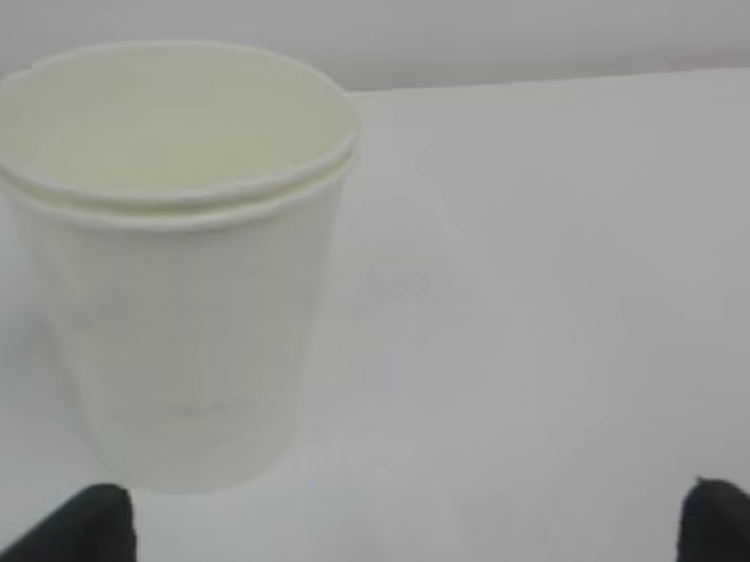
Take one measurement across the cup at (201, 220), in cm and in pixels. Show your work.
Actual span ≈ 10.4 cm
Edge pixels: (137, 43), (284, 448)
Span in the image = √((284 - 137)² + (448 - 43)²) = 431 px
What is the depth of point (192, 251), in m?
0.178
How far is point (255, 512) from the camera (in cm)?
22.2
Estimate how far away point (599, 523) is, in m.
0.228
